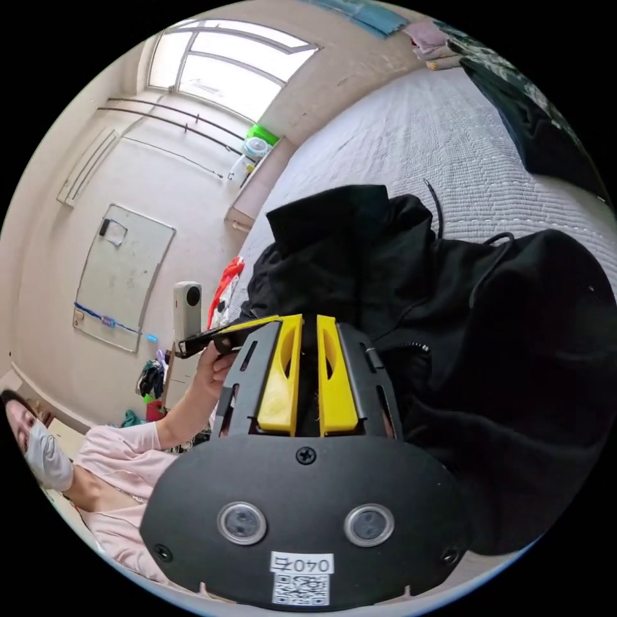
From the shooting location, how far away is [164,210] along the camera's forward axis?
137.8 cm

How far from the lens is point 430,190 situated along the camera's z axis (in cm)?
23.2

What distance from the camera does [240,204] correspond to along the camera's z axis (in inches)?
62.65

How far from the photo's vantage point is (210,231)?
1728 millimetres

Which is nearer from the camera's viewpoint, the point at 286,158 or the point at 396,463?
the point at 396,463

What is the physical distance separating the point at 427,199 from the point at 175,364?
176.1cm

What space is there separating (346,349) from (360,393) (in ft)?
0.085

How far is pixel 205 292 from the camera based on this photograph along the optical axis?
1.793m

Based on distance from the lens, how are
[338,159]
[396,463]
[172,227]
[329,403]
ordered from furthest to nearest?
1. [172,227]
2. [338,159]
3. [329,403]
4. [396,463]

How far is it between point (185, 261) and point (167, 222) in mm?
515

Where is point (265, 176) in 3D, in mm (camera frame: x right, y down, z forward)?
(-475, -1566, 1632)

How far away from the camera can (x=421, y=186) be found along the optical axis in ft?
0.826

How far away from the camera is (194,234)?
1.631m

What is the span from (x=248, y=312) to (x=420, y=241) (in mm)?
573

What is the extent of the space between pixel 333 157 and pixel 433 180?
2.184ft

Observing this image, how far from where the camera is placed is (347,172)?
49.7 cm

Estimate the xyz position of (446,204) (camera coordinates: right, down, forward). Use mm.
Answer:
(221, -177, 202)

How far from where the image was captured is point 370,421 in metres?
0.058

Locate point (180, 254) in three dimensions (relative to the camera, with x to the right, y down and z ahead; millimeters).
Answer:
(-1364, -662, 1578)

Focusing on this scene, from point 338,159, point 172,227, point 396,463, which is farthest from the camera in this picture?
point 172,227

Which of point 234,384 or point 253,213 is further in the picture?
point 253,213

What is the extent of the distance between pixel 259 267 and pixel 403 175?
22.02 inches

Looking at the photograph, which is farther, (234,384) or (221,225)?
(221,225)
